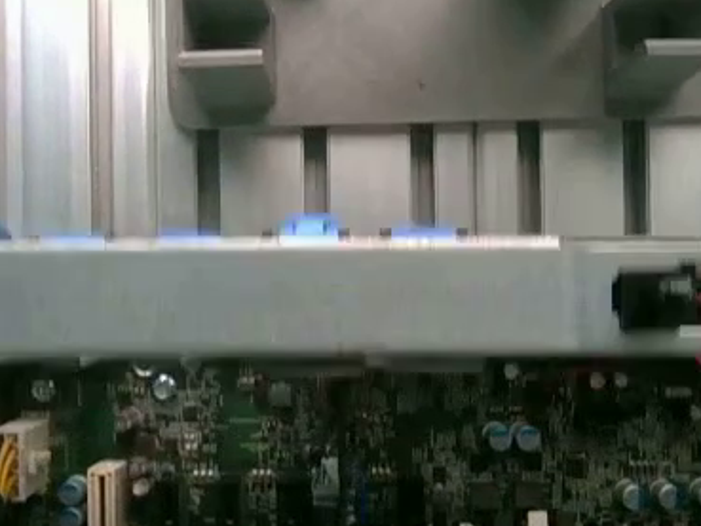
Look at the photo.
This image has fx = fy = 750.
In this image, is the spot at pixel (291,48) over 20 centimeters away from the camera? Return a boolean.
True
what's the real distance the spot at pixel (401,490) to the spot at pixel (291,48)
About 16.4 centimeters, straight-line.
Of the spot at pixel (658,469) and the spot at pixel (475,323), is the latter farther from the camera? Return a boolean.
False
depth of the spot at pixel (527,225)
I'd estimate 27.8 centimeters.
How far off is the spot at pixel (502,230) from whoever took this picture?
Its depth is about 27.8 centimeters.
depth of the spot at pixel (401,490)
Its depth is about 25.0 centimeters.
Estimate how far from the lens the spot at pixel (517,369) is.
Looks like 24.5 centimeters.
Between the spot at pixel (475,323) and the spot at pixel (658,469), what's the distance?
Close to 18.2 centimeters.
